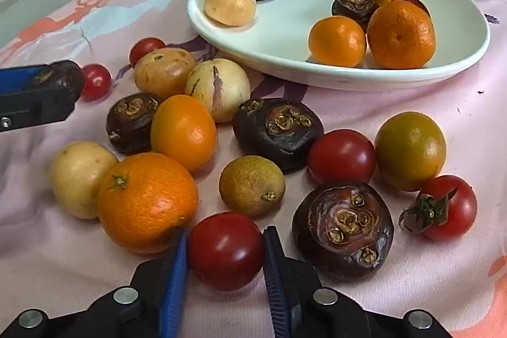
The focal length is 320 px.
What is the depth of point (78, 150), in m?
0.144
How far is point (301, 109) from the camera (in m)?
0.160
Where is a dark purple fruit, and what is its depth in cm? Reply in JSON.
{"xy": [344, 229], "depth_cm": 11.1}
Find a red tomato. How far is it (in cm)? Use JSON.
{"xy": [225, 252], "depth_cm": 10.6}
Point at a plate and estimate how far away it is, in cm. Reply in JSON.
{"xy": [272, 44], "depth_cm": 23.1}
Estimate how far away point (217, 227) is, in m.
0.111
